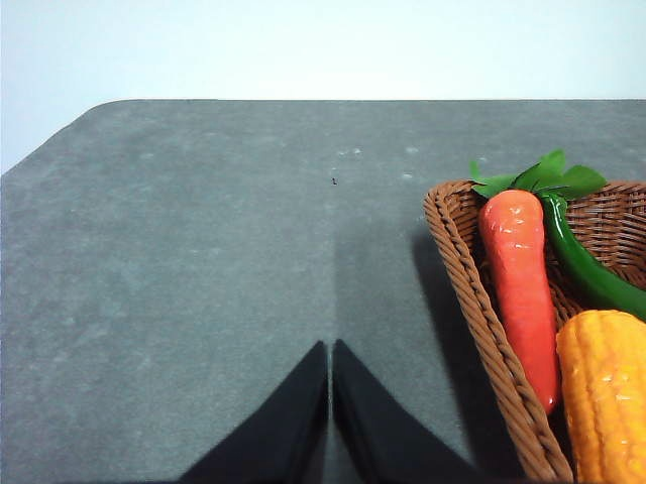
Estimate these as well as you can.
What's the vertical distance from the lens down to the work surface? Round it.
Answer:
21 cm.
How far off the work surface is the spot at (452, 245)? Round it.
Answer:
7 cm.
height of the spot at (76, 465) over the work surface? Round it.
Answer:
0 cm.
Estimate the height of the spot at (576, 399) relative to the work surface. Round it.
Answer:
4 cm.
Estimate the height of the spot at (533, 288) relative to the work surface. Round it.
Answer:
5 cm.
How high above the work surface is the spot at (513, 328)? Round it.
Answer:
4 cm.
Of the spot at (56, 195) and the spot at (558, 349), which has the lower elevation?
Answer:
The spot at (56, 195).
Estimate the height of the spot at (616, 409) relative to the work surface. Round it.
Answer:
5 cm.
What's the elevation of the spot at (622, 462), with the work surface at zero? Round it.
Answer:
5 cm.
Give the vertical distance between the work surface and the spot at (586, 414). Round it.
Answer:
5 cm.
